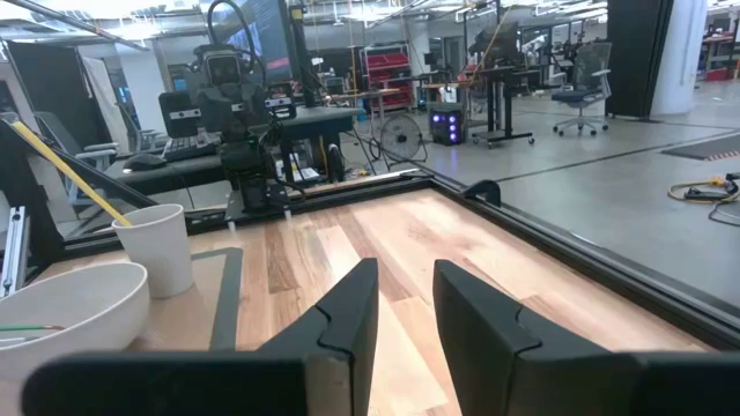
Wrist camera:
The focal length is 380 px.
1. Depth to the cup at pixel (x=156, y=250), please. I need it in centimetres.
Roughly 46.6 centimetres
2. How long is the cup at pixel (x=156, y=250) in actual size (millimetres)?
Roughly 125 millimetres
